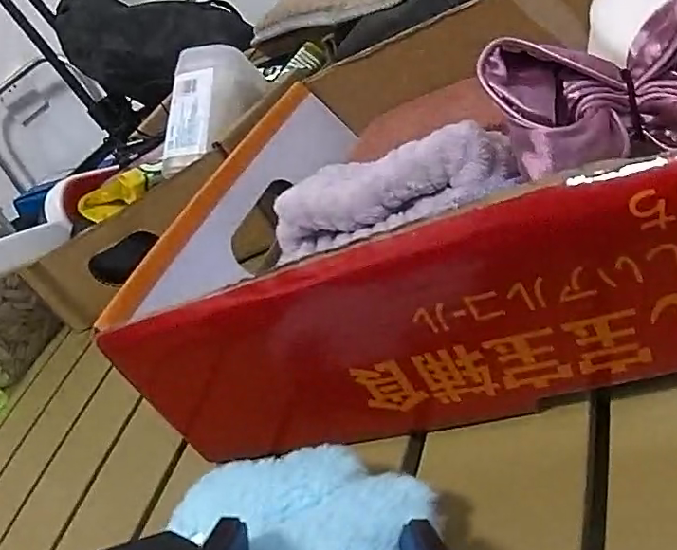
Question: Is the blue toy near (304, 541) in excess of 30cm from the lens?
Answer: no

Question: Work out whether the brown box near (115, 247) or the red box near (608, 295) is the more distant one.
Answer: The brown box is deeper.

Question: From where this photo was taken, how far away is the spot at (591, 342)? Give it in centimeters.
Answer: Roughly 16.8cm from the viewpoint.

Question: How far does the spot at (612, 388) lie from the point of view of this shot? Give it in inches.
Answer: Roughly 7.3in.

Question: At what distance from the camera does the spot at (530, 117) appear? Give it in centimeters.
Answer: It's roughly 22.6cm from the lens.

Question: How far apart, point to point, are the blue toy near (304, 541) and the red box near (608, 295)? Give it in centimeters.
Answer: Somewhere around 8.9cm.

